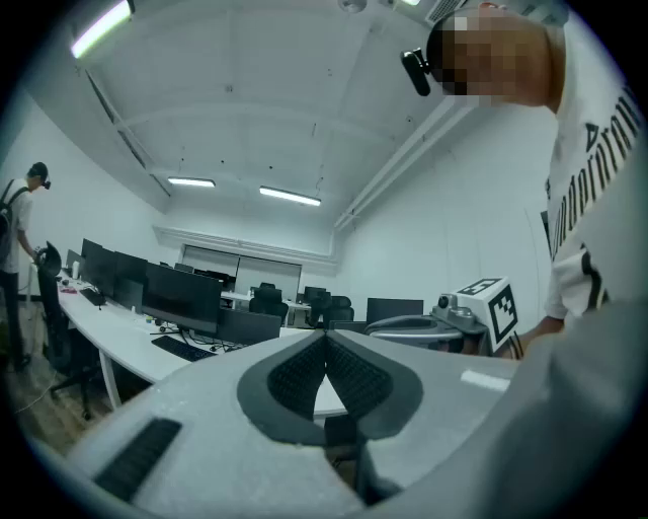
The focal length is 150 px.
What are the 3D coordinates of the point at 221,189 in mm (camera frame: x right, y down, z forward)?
(-2681, -1760, 3361)

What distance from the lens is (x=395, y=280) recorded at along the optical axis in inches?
80.81

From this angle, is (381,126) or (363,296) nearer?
(381,126)

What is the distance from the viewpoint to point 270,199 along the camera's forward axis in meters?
3.665

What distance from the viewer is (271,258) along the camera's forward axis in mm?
4082

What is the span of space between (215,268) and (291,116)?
163.02 inches

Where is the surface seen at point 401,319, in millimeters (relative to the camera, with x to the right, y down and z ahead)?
(101, 83, 180)

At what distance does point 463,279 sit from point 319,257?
3.279 m

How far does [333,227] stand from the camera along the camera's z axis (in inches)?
165.50

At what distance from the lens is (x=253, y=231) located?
12.326 feet

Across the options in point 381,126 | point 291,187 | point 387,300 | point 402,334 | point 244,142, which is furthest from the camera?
point 291,187

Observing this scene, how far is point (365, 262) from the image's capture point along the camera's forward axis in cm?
297.0

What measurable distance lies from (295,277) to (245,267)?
4.749ft

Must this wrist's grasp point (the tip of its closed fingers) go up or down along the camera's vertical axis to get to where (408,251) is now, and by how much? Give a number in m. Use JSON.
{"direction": "up", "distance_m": 0.115}

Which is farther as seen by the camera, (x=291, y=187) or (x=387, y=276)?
(x=291, y=187)

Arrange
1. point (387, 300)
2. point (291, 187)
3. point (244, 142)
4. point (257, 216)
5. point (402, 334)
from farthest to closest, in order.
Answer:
point (257, 216), point (291, 187), point (244, 142), point (387, 300), point (402, 334)

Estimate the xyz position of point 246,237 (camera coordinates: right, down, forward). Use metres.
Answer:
(-2.012, -0.488, 3.704)

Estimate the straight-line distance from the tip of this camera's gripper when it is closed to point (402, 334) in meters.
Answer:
0.083

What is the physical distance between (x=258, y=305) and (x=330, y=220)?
3084 millimetres

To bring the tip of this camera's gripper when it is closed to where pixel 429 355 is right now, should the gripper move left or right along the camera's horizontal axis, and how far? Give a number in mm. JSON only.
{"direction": "right", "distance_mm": 45}

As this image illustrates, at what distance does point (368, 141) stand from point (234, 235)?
3665 millimetres

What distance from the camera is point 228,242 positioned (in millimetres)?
3560

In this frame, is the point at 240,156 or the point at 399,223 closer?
the point at 399,223

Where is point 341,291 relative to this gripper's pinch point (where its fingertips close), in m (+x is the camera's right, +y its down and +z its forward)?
(0.432, 0.825, 3.660)

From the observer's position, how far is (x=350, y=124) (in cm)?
178.5

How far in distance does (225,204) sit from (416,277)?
466.6 centimetres

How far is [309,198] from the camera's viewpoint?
9.227 feet
